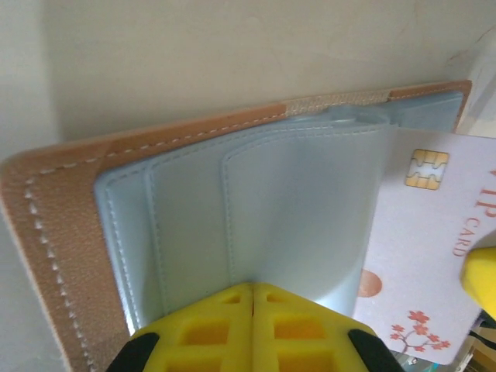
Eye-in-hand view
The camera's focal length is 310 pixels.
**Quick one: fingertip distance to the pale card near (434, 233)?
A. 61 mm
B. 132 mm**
A. 61 mm

